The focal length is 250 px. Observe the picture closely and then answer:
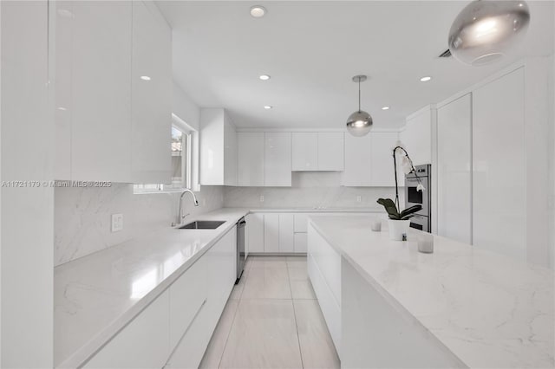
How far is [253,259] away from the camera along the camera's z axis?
14.3 feet

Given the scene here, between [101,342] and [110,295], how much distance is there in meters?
0.25

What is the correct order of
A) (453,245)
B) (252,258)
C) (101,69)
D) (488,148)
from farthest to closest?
(252,258), (488,148), (453,245), (101,69)

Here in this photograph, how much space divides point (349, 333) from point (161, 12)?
2.35m

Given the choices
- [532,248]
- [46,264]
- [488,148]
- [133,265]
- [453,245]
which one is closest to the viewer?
[46,264]

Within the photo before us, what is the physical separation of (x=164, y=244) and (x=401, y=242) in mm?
1562

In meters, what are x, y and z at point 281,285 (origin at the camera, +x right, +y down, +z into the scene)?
(0.05, 1.28, 3.18)

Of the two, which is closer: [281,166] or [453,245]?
[453,245]

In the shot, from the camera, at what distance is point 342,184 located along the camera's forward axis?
4957 mm

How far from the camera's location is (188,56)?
214 centimetres

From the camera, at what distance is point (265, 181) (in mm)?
4742

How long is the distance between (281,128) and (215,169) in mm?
1714

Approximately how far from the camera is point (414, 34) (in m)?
1.83

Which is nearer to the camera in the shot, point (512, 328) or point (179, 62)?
point (512, 328)

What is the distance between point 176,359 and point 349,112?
3530 millimetres

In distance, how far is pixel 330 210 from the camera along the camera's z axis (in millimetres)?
4762

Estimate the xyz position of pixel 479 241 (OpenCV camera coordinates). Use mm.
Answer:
(2223, 626, 2762)

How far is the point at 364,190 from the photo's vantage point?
5.13 metres

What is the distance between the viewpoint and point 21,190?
48 cm

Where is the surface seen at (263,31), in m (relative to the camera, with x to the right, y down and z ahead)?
(-0.10, -1.08, 1.78)

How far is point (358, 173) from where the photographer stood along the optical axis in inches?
188

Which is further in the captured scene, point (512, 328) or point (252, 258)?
point (252, 258)

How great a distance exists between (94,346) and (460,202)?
3.61m
